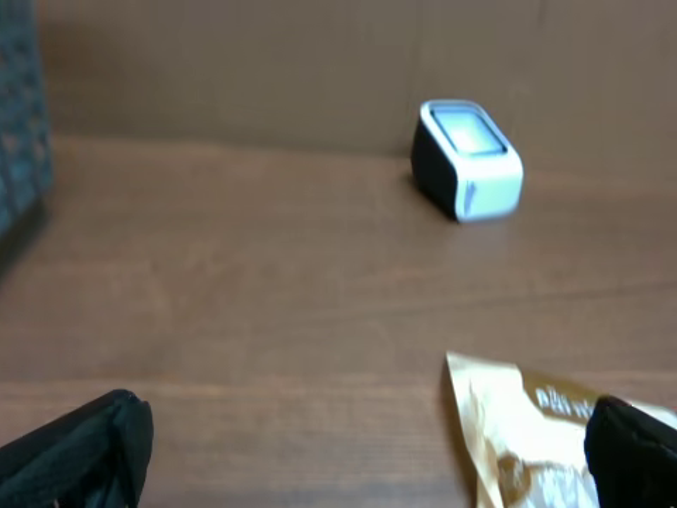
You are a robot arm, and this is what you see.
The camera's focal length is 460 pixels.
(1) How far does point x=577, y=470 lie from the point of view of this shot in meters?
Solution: approximately 0.206 meters
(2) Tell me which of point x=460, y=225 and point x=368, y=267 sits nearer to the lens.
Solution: point x=368, y=267
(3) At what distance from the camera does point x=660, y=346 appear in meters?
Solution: approximately 0.344 meters
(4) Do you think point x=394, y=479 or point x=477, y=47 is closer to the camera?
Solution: point x=394, y=479
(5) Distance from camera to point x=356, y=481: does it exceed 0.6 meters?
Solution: no
